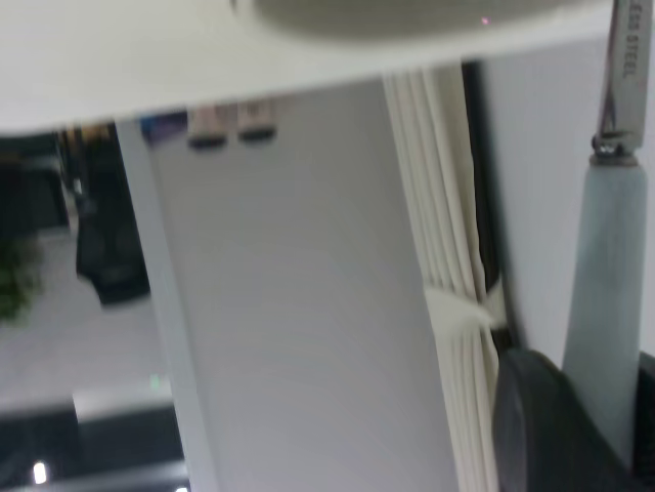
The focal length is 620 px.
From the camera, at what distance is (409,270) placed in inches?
66.08

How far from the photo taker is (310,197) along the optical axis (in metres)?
1.678

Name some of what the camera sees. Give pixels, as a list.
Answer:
- spoon handle (609, 309)

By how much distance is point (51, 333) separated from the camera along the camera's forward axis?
378.5cm

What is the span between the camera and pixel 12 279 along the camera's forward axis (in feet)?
12.358

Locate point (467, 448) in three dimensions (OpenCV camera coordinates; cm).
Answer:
(34.6, 50.9, 164.6)

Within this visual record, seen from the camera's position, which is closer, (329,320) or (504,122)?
(504,122)

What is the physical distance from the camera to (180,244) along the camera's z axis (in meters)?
1.722

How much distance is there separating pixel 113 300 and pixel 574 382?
3479 millimetres

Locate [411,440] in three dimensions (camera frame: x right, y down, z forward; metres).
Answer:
(0.213, 0.512, 1.727)

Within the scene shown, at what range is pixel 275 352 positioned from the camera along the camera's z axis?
1.732m

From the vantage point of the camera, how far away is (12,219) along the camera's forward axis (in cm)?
334.8

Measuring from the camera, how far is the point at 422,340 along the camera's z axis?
169.5 cm

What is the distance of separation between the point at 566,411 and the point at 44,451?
4.329 metres

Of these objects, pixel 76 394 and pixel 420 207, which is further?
pixel 76 394

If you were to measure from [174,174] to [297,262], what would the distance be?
0.409 meters

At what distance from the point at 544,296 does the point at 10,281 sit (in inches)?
135.76

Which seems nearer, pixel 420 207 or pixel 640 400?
pixel 640 400
